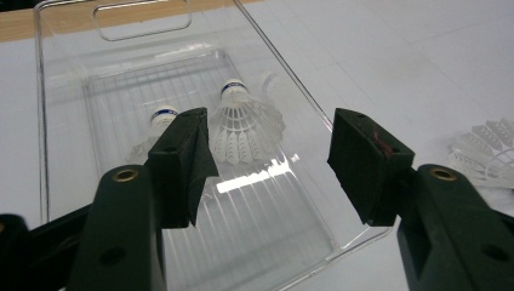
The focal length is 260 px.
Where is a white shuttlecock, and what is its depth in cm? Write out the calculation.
Pixel: (246, 126)
Edge pixels: (216, 110), (269, 152)
Size in pixels = √((269 - 216)² + (152 - 110)²) = 68 px
True size ≈ 6.1 cm
Distance from the camera = focal length × true size / size in pixels = 260 × 6.1 / 68 = 23.3 cm
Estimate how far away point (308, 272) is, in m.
0.185
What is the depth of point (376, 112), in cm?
27.8
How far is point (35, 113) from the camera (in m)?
0.237
